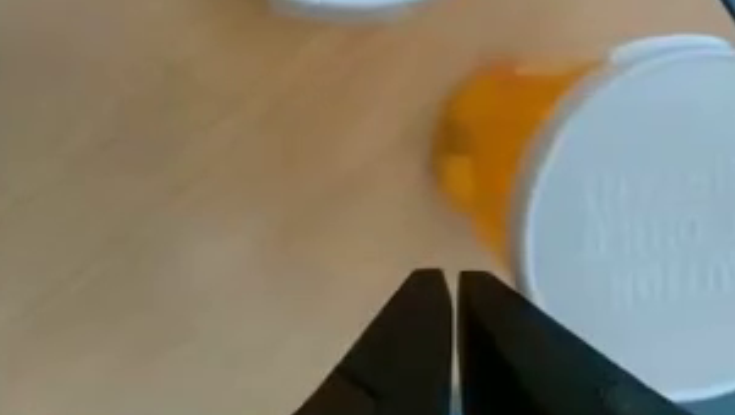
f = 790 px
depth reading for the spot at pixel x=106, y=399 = 0.16 meters.
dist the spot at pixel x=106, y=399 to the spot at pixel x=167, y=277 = 0.03 meters.
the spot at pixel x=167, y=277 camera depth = 0.16 meters.
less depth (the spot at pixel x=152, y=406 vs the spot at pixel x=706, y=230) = The spot at pixel x=706, y=230.
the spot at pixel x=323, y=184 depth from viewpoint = 0.16 meters.
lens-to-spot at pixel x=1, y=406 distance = 0.16 meters.
